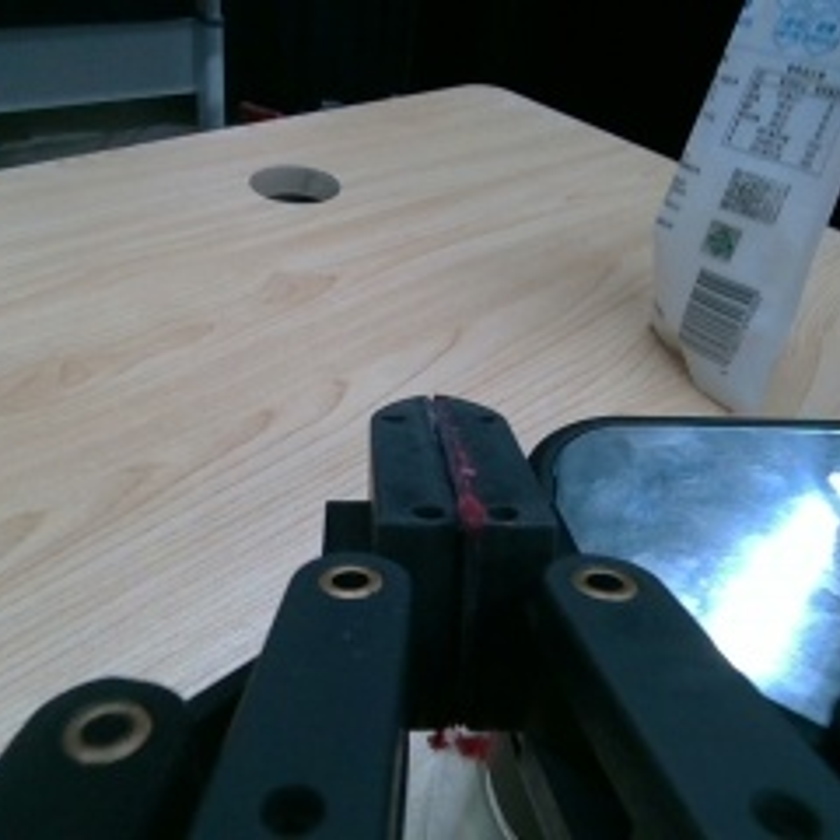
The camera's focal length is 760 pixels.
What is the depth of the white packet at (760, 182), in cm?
27.6
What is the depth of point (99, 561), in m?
0.215
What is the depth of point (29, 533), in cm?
21.9
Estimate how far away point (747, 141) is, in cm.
27.0
